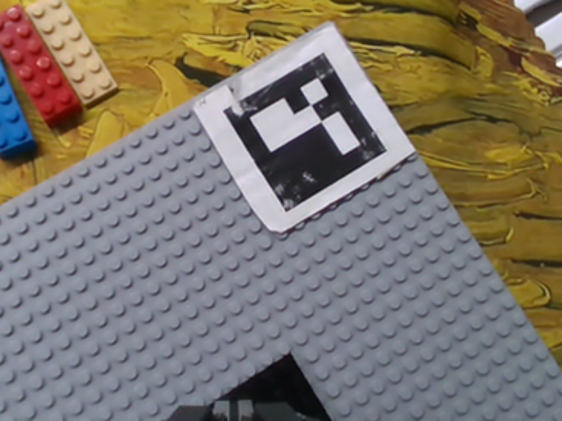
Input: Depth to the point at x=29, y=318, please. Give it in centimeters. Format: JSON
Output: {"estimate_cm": 26.0}
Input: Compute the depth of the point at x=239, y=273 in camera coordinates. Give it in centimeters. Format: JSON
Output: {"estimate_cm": 27.3}
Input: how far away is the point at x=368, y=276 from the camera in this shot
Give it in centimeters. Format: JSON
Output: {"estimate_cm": 28.0}
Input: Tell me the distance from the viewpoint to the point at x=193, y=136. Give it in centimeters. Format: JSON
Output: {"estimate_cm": 28.2}
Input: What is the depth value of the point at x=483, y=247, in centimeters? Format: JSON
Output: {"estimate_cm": 28.9}
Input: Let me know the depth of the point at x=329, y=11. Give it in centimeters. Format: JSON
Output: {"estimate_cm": 29.6}
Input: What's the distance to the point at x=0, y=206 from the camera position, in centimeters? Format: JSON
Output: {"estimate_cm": 26.7}
